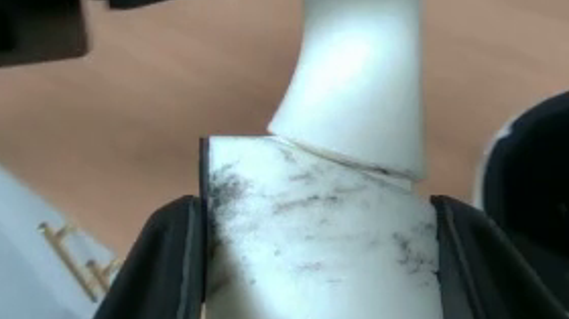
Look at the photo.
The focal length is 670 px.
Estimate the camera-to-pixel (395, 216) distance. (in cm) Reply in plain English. Depth: 13.4 centimetres.
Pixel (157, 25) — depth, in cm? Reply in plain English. 82.7 centimetres.
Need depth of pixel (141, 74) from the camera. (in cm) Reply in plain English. About 76.5 centimetres from the camera.
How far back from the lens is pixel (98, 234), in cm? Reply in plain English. Somewhere near 60.5 centimetres.
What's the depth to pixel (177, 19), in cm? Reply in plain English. It's 83.0 centimetres away.
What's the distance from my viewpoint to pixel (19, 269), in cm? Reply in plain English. 117.6 centimetres or so.
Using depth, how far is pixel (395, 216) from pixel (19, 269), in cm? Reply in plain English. Best guess: 117.2 centimetres.
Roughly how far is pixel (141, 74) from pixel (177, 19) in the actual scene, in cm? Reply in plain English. roughly 10.4 centimetres
